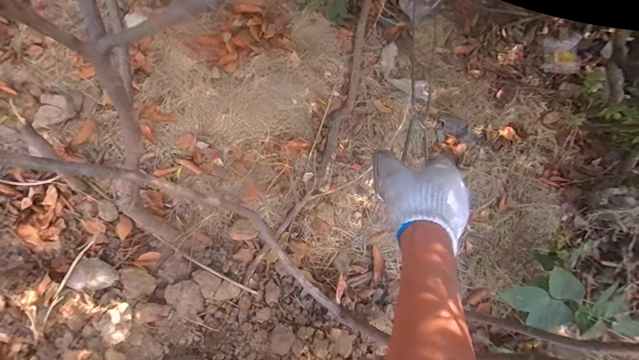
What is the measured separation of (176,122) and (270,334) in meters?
0.495

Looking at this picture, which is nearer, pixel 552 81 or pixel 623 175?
pixel 623 175

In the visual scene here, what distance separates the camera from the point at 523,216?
678 mm

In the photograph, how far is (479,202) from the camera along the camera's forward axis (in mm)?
684

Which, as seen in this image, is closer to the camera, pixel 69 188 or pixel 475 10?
pixel 69 188

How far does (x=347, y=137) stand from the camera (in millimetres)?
728

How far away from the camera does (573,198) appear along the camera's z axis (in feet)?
2.263

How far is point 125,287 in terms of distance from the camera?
634 mm

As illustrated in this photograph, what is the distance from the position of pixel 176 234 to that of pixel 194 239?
1.74 inches

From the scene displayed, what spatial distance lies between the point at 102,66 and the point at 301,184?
18.63 inches

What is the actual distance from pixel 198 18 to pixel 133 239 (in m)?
0.522

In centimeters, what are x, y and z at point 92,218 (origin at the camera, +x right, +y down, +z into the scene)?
(-48.6, 8.2, 68.7)

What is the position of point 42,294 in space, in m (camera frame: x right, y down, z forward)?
(-0.531, 0.219, 0.617)

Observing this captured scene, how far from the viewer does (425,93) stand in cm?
74.2

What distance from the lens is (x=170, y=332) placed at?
0.611m

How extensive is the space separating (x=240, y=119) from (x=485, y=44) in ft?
2.008

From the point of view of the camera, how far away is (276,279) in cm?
67.2

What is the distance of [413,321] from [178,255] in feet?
1.795

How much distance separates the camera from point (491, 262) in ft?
2.156

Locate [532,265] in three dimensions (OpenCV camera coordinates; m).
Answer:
(0.430, 0.172, 0.650)

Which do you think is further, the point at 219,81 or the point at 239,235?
the point at 219,81
